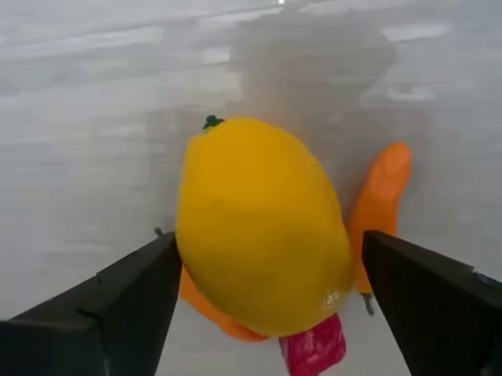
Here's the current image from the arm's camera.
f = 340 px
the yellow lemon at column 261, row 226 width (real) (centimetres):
5
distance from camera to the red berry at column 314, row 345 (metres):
0.12
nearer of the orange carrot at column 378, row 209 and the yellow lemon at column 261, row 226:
yellow lemon
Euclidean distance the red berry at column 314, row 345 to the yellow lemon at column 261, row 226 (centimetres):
6
